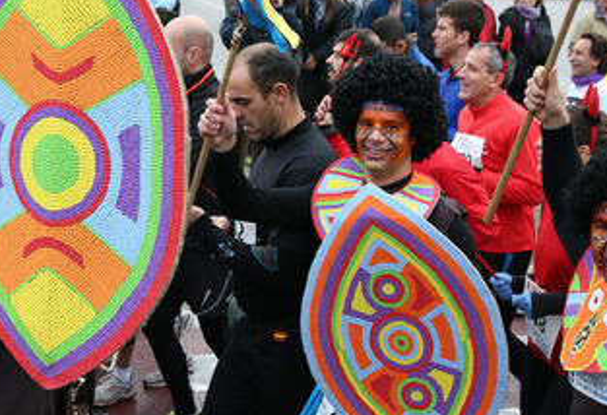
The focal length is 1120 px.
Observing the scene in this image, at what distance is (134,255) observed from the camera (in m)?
2.41

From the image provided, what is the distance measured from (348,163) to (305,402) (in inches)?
31.6

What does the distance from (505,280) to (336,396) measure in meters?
0.90

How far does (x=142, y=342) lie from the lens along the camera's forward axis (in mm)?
6625

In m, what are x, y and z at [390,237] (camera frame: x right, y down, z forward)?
(0.23, 0.08, 3.10)

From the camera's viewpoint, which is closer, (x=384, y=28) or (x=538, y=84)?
(x=538, y=84)

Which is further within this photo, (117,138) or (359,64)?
(359,64)

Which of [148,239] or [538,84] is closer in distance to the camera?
[148,239]

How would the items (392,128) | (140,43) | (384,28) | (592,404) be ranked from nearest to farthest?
(140,43) < (592,404) < (392,128) < (384,28)

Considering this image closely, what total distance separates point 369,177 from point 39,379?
57.7 inches

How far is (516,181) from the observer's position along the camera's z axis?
5.24 metres

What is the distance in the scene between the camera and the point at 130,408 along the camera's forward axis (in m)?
5.66

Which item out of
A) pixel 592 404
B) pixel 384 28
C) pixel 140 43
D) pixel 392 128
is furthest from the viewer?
pixel 384 28

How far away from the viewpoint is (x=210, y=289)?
476 centimetres

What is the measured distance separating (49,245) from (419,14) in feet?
32.6

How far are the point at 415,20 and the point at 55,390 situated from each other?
944cm

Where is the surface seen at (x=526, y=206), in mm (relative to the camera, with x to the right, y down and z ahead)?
(1049, -3, 5473)

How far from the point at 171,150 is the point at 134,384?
3675 millimetres

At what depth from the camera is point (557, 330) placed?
391 centimetres

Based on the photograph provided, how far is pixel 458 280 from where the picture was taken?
3.05m

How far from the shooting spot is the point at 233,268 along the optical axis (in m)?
3.69

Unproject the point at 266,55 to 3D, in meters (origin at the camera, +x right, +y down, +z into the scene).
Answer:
(-0.13, -0.54, 3.97)

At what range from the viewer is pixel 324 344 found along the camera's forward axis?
3.27 meters
